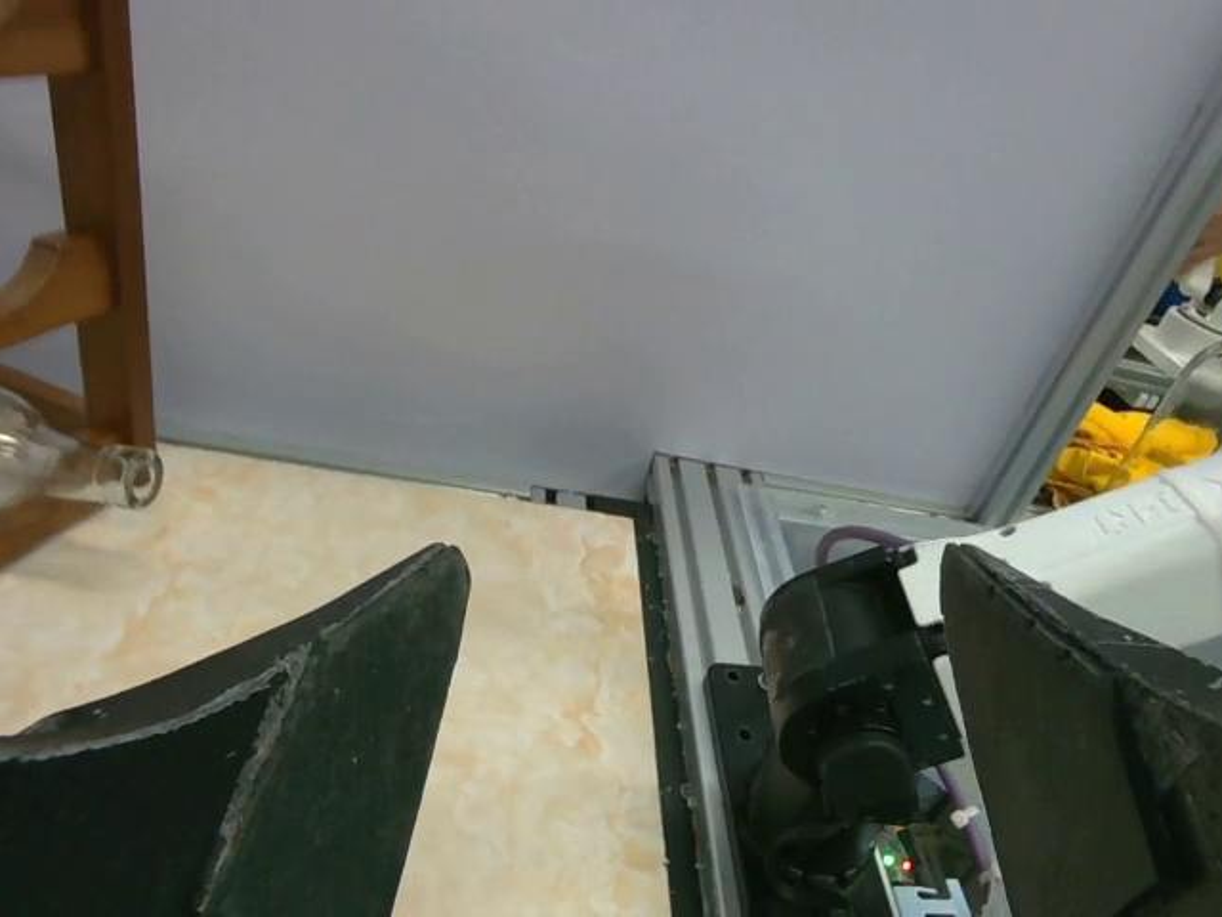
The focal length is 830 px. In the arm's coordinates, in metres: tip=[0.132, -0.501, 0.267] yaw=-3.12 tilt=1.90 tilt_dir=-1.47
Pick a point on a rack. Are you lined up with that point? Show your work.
Rack: at (58, 39)
Going straight down, the gripper lands: below the picture
Offset right in the picture ≈ -0.261 m
Offset up in the picture ≈ 0.242 m
Picture right, in the arm's axes = (cos(yaw), sin(yaw)) = (cos(-3.12), sin(-3.12)) = (-1.000, -0.022)
Picture up, in the arm's axes = (-sin(yaw), cos(yaw)) = (0.022, -1.000)
Move = offset right × picture right + offset up × picture up = -0.261 × (-1.000, -0.022) + 0.242 × (0.022, -1.000) = (0.266, -0.236) m
Goal = tip + move = (0.132, -0.501) + (0.266, -0.236) = (0.398, -0.737) m
Distance to move = √(0.266² + (-0.236)²) = 0.356 m
Lined up (within 0.02 m)? 0.356 ≥ 0.02, so no
